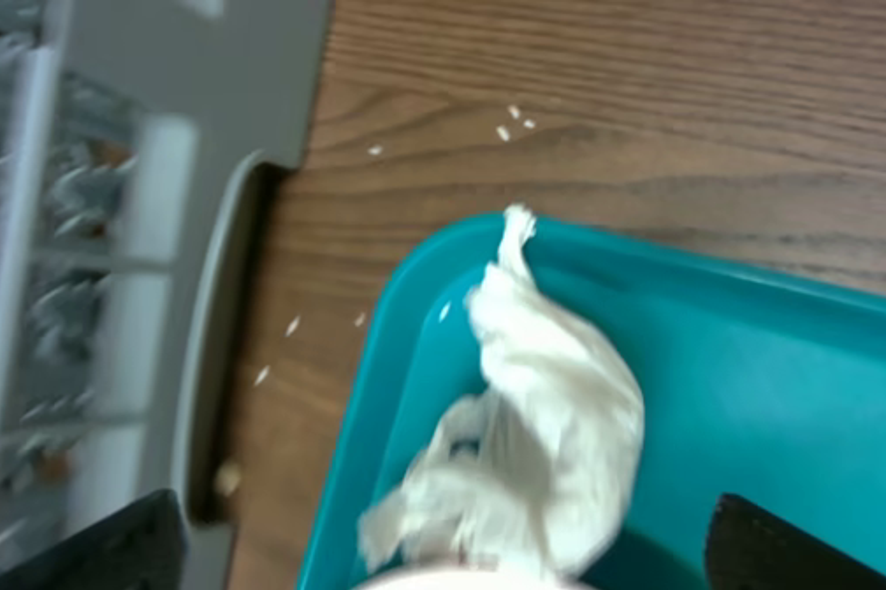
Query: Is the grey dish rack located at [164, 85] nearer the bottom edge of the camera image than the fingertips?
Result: No
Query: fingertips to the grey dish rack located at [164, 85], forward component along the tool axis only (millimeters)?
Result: 118 millimeters
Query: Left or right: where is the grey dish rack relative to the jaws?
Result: Left
